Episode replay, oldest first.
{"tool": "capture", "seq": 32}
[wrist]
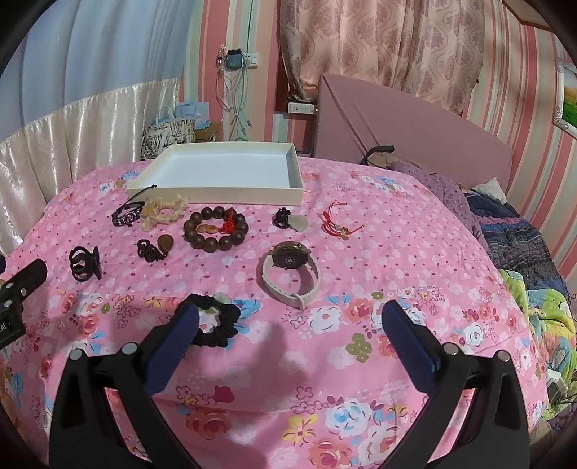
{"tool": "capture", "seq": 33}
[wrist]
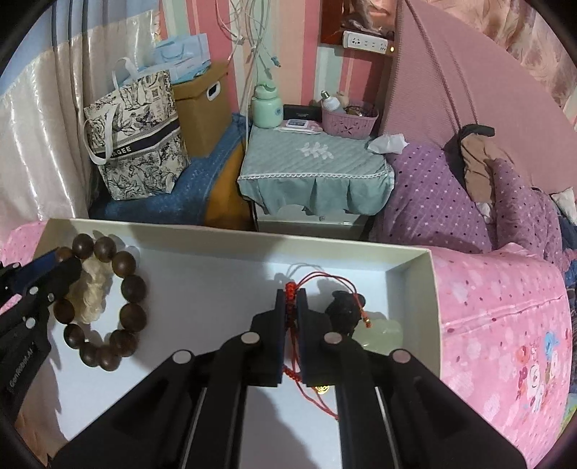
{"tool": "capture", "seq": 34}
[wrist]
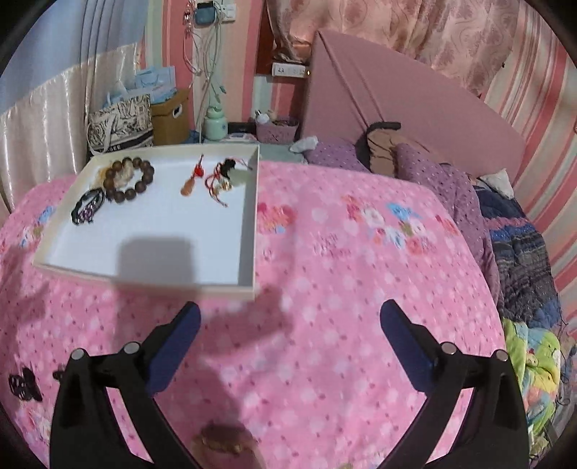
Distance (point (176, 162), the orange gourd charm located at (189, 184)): 7 cm
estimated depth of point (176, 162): 32 cm
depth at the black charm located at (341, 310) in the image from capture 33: 11 cm
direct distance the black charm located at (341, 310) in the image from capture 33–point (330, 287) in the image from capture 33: 2 cm
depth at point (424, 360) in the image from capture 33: 9 cm
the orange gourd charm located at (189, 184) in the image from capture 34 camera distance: 30 cm
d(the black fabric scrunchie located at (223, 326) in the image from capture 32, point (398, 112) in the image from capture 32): 138 cm
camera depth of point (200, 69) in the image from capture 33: 48 cm
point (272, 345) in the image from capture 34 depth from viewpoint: 19 cm
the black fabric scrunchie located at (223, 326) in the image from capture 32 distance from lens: 19 cm
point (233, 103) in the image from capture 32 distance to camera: 106 cm
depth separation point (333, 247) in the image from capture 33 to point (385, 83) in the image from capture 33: 45 cm
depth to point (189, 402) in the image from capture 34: 14 cm
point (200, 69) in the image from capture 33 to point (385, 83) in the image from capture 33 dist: 60 cm
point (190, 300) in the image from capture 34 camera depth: 21 cm
